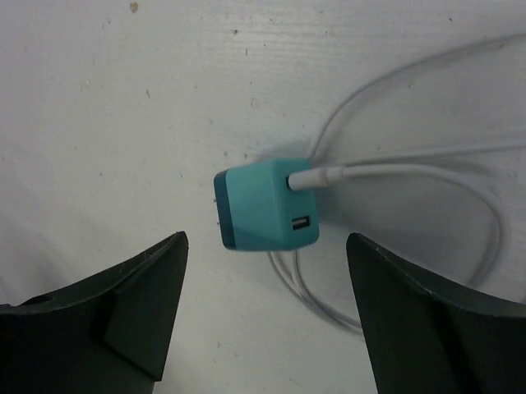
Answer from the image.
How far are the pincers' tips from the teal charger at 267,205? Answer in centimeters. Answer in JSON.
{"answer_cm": 2.1}

